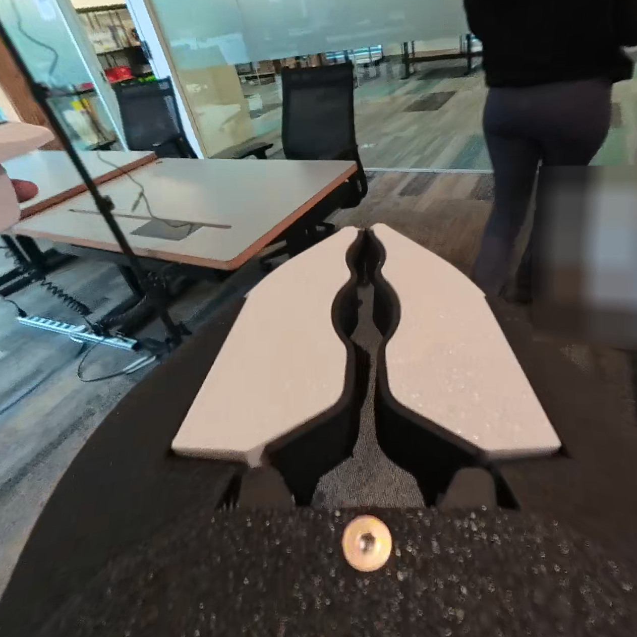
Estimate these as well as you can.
The surface at (140, 169) is at a depth of 210 centimetres.
Measured from the camera, the surface at (35, 331) is 246 centimetres away.
Between the surface at (263, 149) and the surface at (221, 58), the one that comes first in depth is the surface at (263, 149).
The camera is separated from the surface at (285, 124) by 210 centimetres.
From the viewpoint of this photo, the surface at (465, 426) is 7 centimetres away.
From where the picture was taken, the surface at (347, 232) is about 12 centimetres away.
As the crow flies, the surface at (465, 426) to the surface at (285, 124) is 231 centimetres.
